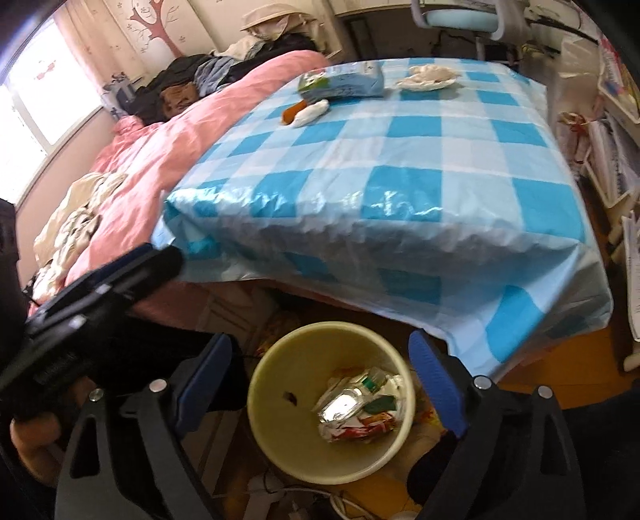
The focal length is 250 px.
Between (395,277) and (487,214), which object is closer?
(487,214)

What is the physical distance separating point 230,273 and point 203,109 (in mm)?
411

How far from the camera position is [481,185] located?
13.9cm

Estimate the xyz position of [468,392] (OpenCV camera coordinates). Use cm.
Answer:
(5.1, 4.2, 6.5)

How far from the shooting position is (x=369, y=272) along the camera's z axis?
0.223 m

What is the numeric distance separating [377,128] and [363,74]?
0.357 ft

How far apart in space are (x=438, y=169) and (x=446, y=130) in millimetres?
71

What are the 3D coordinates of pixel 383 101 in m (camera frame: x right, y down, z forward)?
(0.084, -0.223, 0.266)

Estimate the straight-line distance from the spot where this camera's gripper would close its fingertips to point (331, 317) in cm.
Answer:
46.9

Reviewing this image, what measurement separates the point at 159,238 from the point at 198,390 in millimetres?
290

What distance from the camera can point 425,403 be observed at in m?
0.359

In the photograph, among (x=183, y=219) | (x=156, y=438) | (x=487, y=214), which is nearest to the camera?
(x=156, y=438)

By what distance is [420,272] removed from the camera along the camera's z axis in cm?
18.6

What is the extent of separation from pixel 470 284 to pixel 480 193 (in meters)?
0.072

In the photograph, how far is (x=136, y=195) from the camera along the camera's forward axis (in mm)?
341

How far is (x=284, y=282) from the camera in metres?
0.378

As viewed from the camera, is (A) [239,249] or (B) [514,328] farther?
(A) [239,249]

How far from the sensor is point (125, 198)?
351 millimetres

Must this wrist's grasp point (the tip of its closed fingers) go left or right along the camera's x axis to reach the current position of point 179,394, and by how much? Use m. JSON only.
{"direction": "left", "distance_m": 0.047}

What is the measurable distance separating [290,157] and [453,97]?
0.231m

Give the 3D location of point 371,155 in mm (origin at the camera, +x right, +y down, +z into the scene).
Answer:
(46, -101, 198)

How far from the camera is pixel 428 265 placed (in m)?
0.174

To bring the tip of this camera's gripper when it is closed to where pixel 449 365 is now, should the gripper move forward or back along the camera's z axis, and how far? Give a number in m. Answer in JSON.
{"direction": "back", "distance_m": 0.050}

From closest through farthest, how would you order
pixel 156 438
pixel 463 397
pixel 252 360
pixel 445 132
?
pixel 156 438, pixel 463 397, pixel 445 132, pixel 252 360

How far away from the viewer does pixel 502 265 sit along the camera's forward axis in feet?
0.445

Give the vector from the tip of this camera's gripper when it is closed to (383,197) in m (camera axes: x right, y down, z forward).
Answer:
(0.044, -0.087, 0.035)

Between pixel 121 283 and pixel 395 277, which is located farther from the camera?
pixel 395 277
